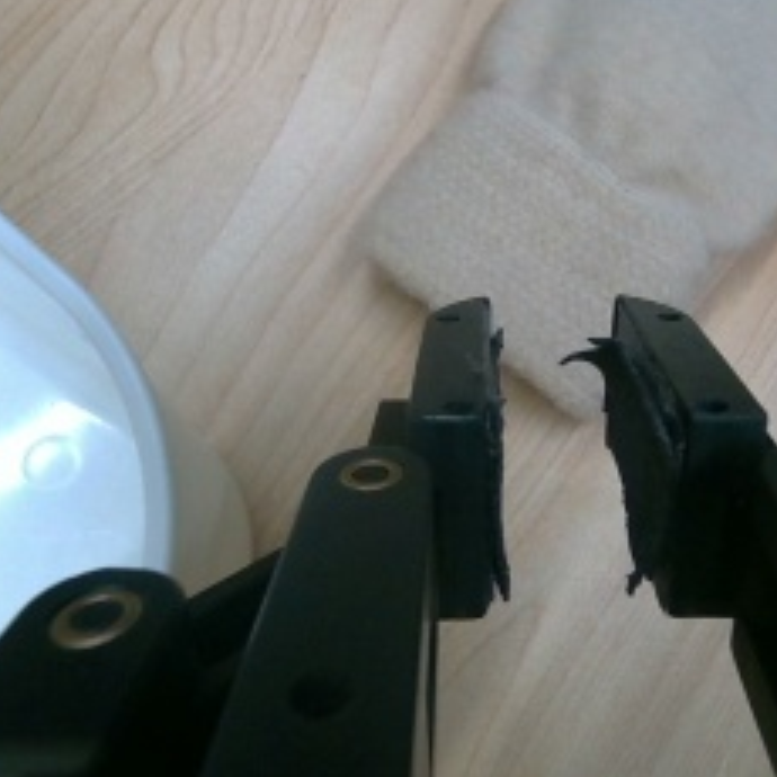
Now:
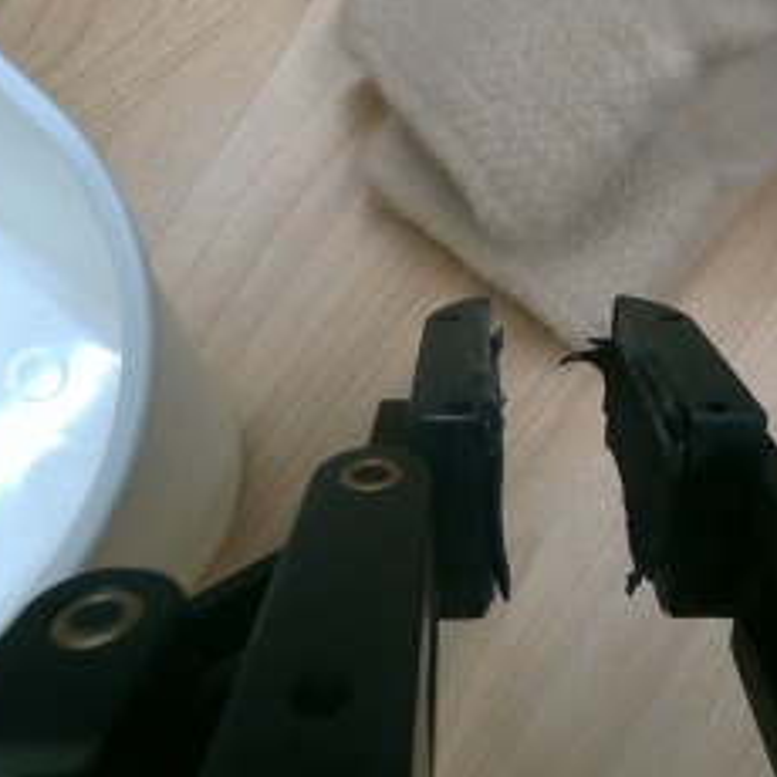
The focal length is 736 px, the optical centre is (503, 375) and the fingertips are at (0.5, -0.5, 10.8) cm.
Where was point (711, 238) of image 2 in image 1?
[702, 298]
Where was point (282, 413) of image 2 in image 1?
[289, 490]
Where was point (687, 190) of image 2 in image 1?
[679, 261]
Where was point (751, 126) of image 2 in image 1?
[738, 189]
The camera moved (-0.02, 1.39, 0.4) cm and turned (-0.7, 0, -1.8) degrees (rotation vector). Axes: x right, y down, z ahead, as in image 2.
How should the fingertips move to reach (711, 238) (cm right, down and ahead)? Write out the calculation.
In image 1: (702, 298)
Lens distortion: small
With the camera's turn undone = (702, 298) rotated by (0.7, 0, 1.8) degrees = (705, 295)
Shift in y = 295 − 238 = 57 px
Pixels from centre = 295 − 375 = -80 px
Depth = (focal length × move down − pixels from centre × move ahead) ÷ shift = (736 × 1.39 − (-80) × 0.4) ÷ 57 = (1023.04 − (-32)) ÷ 57 = 1055.04 ÷ 57 = 18.5 cm
Right of the camera = (x − centre x) × depth ÷ focal length = (711 − 503) × 18.5 ÷ 736 = 5.2 cm
Down from the camera = (y − centre y) × depth ÷ focal length = (238 − 375) × 18.5 ÷ 736 = -3.4 cm
Offset = (right, down, depth) − fingertips = (5.2, -3.4, 18.5) − (0.5, -0.5, 10.8) = (4.7, -2.9, 7.7) cm
If I closed now, would that point be between the fingertips? no
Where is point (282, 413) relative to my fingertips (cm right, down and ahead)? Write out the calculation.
In image 1: (289, 490)
Lens distortion: small
With the camera's turn undone = (289, 490) rotated by (0.7, 0, 1.8) degrees = (286, 474)
Shift in y = 474 − 413 = 61 px
Pixels from centre = 474 − 375 = 99 px
Depth = (focal length × move down − pixels from centre × move ahead) ÷ shift = (736 × 1.39 − 99 × 0.4) ÷ 61 = (1023.04 − 39.6) ÷ 61 = 983.44 ÷ 61 = 16.1 cm
Right of the camera = (x − centre x) × depth ÷ focal length = (282 − 503) × 16.1 ÷ 736 = -4.8 cm
Down from the camera = (y − centre y) × depth ÷ focal length = (413 − 375) × 16.1 ÷ 736 = 0.8 cm
Offset = (right, down, depth) − fingertips = (-4.8, 0.8, 16.1) − (0.5, -0.5, 10.8) = (-5.3, 1.3, 5.3) cm
If I closed now, would that point be between the fingertips? no
